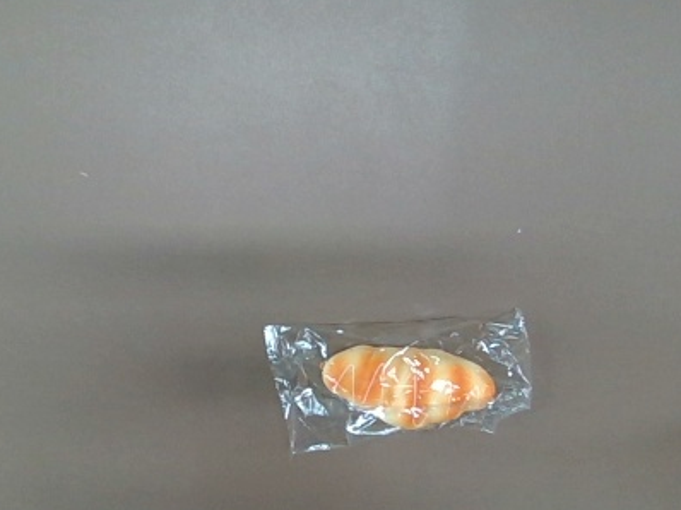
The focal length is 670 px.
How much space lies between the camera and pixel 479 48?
1.630 feet

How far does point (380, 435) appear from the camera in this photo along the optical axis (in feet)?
1.771

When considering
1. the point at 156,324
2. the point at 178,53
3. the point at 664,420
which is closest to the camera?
the point at 178,53

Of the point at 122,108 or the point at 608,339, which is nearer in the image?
the point at 122,108

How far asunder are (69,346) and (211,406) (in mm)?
124

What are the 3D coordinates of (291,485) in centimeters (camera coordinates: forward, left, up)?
(54.4, 4.1, -19.3)

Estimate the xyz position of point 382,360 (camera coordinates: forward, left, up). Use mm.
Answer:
(502, -31, -80)

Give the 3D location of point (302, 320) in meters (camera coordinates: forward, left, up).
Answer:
(0.522, 0.031, -0.052)

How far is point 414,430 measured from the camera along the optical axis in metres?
0.542

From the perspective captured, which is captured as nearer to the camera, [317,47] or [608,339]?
[317,47]

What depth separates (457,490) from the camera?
0.553 meters

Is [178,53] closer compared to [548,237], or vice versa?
[178,53]

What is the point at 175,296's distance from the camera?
1.686ft

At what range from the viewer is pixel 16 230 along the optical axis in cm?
49.8

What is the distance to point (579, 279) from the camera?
529 millimetres

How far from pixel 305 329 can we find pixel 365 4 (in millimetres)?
244

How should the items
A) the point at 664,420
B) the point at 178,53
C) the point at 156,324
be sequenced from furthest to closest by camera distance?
the point at 664,420 → the point at 156,324 → the point at 178,53

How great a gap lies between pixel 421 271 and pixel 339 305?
69 mm

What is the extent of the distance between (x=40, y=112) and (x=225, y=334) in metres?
0.218

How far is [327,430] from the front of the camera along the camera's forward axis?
529 millimetres

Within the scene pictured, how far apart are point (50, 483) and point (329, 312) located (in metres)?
0.278

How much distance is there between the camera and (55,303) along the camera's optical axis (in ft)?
1.671

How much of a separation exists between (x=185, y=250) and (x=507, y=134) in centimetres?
25.8
